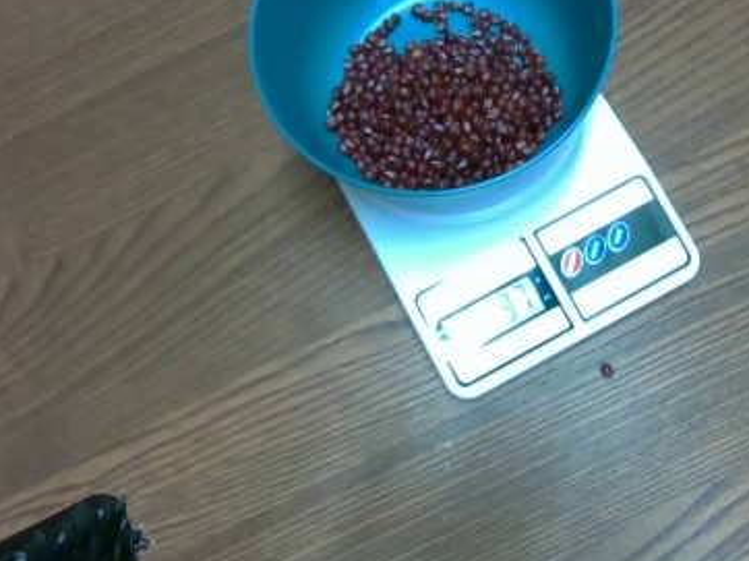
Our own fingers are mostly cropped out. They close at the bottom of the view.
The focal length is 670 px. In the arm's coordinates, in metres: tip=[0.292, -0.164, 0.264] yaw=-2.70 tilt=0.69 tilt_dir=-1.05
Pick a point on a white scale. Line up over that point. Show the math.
White scale: at (526, 261)
Spot straight below the gripper: (492, 478)
Error right in the image ≈ 0.018 m
Error up in the image ≈ 0.113 m
Image right, in the arm's axes = (cos(yaw), sin(yaw)) = (cos(-2.70), sin(-2.70)) = (-0.904, -0.427)
Image up, in the arm's axes = (-sin(yaw), cos(yaw)) = (0.427, -0.904)
Move = error right × image right + error up × image up = 0.018 × (-0.904, -0.427) + 0.113 × (0.427, -0.904) = (0.032, -0.110) m
Goal = tip + move = (0.292, -0.164) + (0.032, -0.110) = (0.324, -0.274) m
Distance to move = √(0.032² + (-0.110)²) = 0.115 m
Lined up already (within 0.02 m)? 0.115 ≥ 0.02, so no
